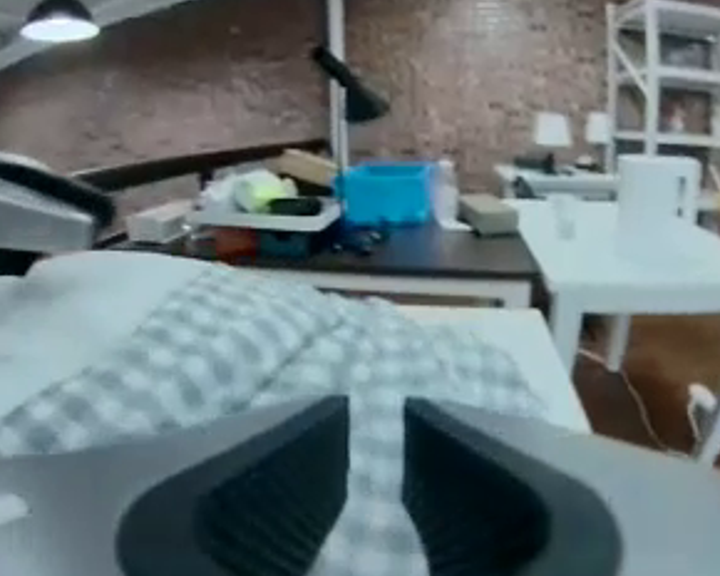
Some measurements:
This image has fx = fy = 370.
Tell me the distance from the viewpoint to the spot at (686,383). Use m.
Roughly 1.330 meters.
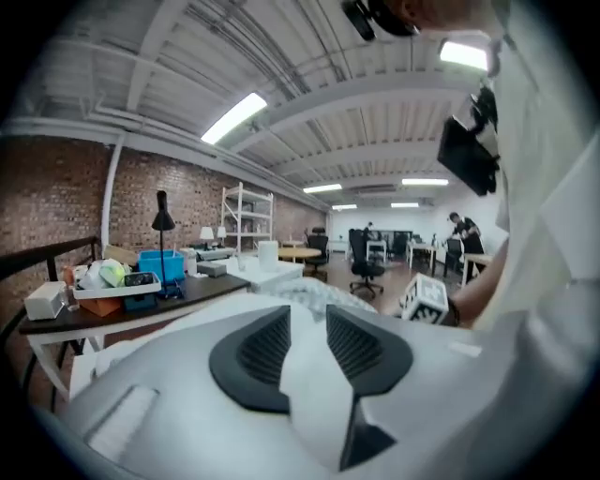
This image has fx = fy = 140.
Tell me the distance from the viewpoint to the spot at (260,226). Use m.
Roughly 3.162 meters.
